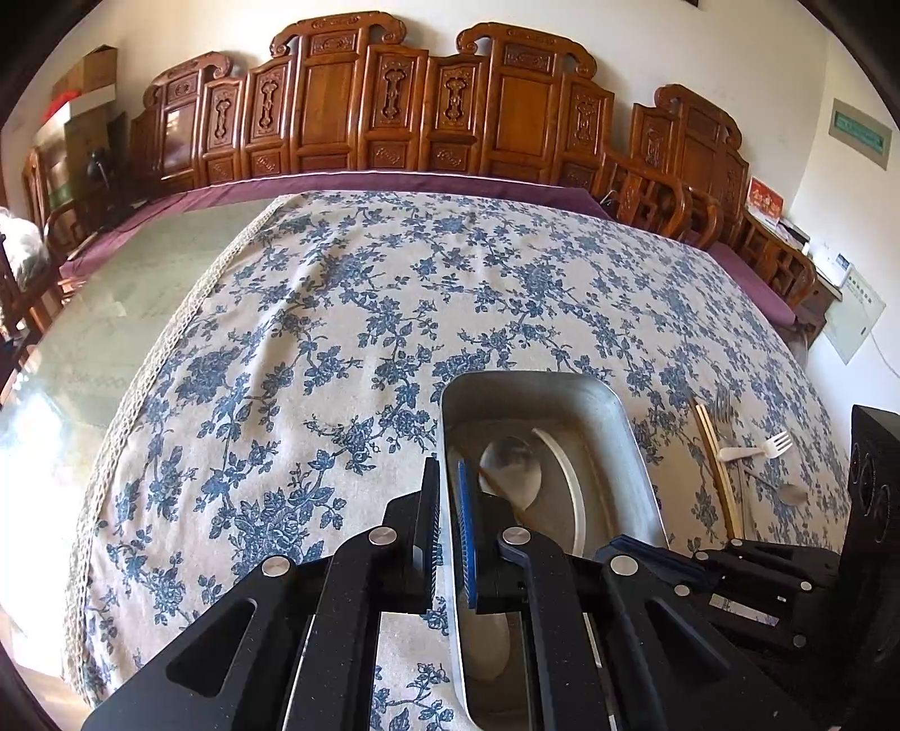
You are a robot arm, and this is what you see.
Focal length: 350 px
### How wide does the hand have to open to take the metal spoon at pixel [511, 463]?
4.9 cm

